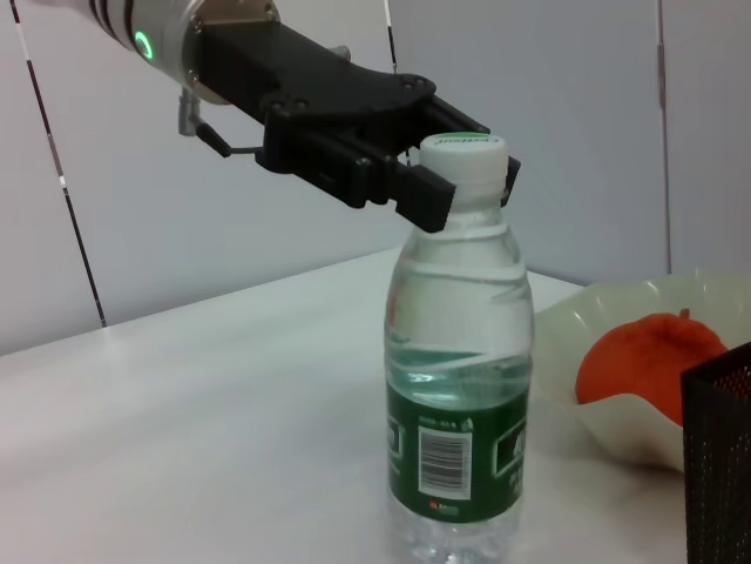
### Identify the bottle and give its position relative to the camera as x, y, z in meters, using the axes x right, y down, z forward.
[0.031, 0.012, 0.285]

